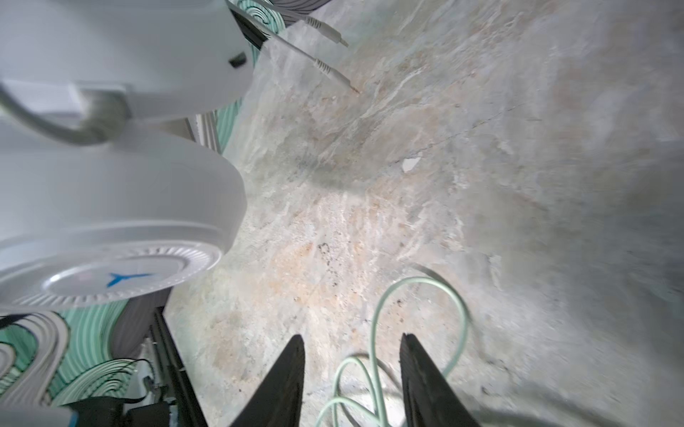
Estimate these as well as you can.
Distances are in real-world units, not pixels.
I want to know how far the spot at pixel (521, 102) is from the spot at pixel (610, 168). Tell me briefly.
roughly 3.1 in

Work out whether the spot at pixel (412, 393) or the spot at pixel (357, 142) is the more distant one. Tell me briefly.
Looks like the spot at pixel (357, 142).

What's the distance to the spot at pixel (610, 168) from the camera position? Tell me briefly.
Around 6.1 in.

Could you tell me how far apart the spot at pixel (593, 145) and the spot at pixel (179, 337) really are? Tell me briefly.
About 26.7 in.

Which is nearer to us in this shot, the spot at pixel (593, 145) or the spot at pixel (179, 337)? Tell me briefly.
It's the spot at pixel (593, 145).

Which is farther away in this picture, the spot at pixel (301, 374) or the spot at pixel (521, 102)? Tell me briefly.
Looks like the spot at pixel (521, 102).

